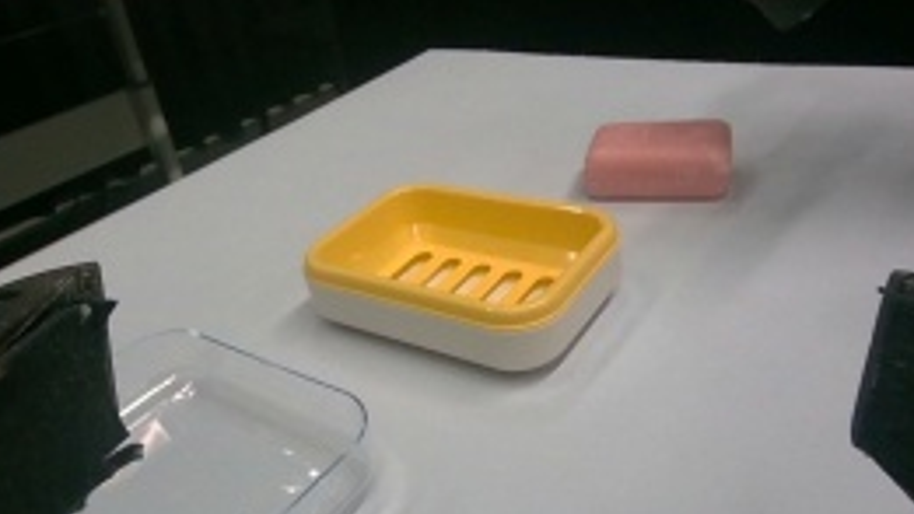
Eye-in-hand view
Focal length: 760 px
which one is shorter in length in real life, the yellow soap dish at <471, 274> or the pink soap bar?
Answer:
The pink soap bar
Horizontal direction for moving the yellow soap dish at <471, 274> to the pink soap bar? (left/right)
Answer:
Right
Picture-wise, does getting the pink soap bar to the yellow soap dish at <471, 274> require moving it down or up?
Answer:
Down
